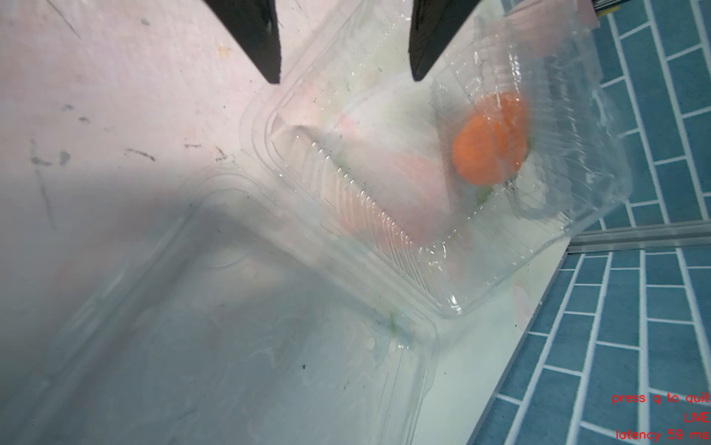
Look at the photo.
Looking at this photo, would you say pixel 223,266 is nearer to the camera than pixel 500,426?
yes
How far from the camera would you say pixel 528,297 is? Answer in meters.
0.355m
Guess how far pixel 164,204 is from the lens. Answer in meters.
0.110m
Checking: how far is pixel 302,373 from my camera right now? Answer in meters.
0.136m
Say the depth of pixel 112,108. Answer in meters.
0.104m
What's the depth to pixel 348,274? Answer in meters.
0.165m
